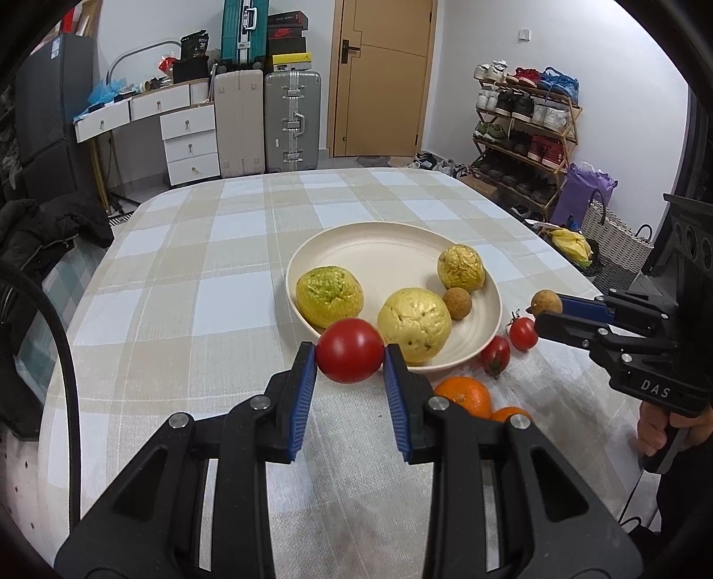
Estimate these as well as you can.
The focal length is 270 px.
Prompt: If the red tomato near x=350, y=348 were stacked directly on top of the orange near x=464, y=390, which way would the red tomato near x=350, y=348 have to shift sideways in the image: left or right?
Response: right

Prompt: Should a gripper that must stay clear of the red tomato near x=350, y=348 avoid moving left from the orange near x=464, y=390, as seen by the camera?
Response: yes

